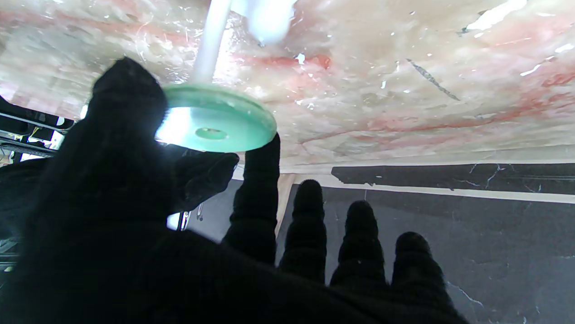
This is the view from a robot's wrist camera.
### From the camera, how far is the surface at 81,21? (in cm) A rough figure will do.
roughly 22 centimeters

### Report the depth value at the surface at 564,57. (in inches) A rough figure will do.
roughly 7 inches

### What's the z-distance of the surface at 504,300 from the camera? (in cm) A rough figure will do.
roughly 34 centimeters

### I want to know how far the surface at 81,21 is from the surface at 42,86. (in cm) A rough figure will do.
roughly 26 centimeters

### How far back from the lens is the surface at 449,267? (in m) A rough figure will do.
roughly 0.40 meters

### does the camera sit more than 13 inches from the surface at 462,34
no

